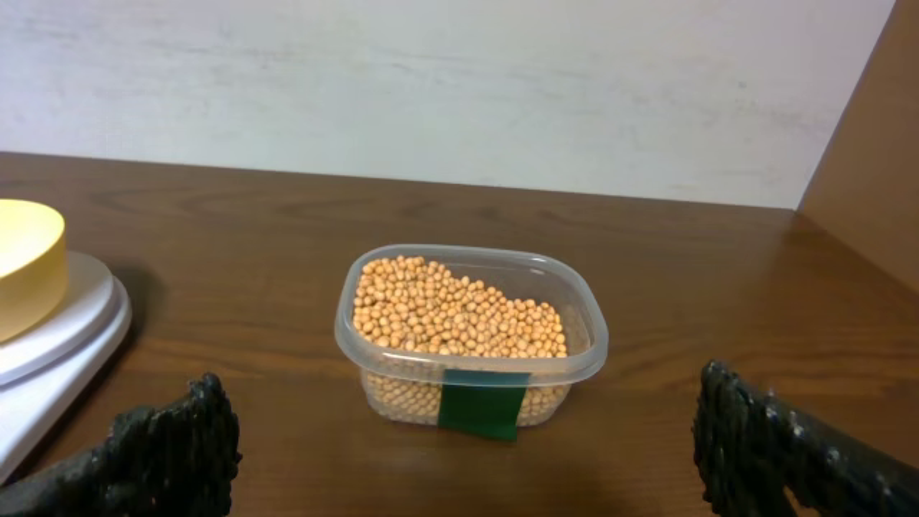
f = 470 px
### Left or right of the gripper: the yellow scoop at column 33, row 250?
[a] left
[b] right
a

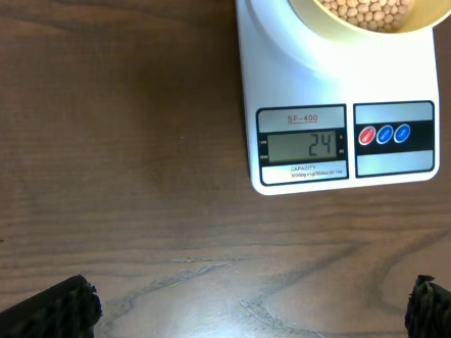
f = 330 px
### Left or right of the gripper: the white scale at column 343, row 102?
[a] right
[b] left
a

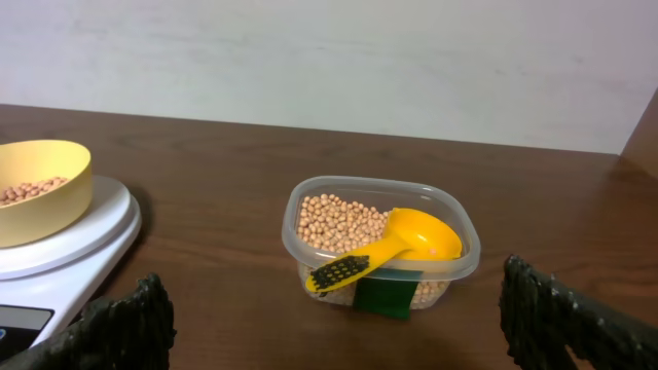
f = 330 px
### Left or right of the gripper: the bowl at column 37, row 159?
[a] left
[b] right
a

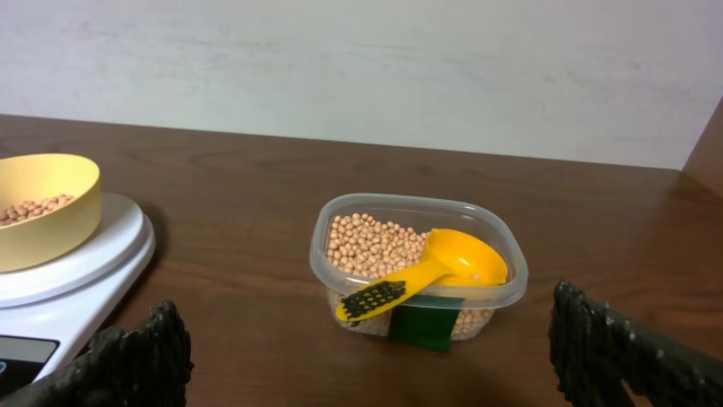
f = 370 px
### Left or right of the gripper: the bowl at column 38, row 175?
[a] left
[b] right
a

